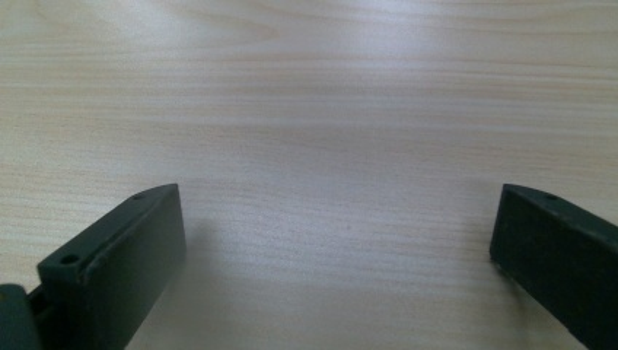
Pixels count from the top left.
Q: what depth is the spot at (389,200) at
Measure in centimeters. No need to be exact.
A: roughly 10 centimeters
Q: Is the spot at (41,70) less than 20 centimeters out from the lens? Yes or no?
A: yes
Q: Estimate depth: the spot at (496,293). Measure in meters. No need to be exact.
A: roughly 0.09 meters
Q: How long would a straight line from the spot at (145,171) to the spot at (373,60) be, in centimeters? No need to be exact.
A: roughly 10 centimeters
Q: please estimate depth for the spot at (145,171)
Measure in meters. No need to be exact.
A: roughly 0.11 meters
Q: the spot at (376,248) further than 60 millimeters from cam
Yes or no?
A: yes
